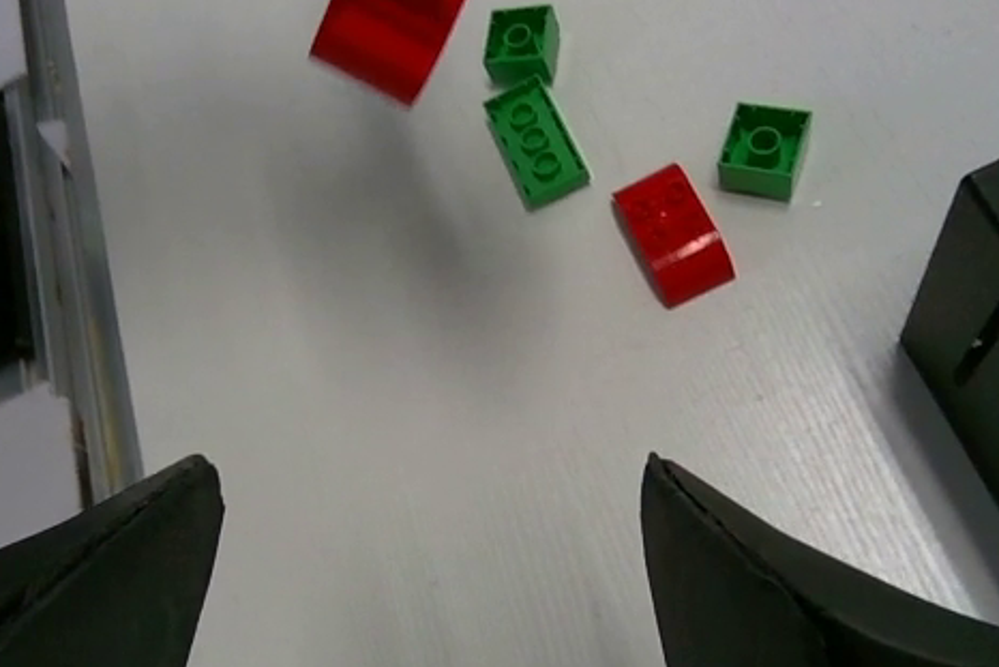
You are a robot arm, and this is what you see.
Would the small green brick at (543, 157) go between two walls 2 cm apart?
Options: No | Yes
No
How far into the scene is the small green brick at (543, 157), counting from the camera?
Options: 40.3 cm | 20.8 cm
40.3 cm
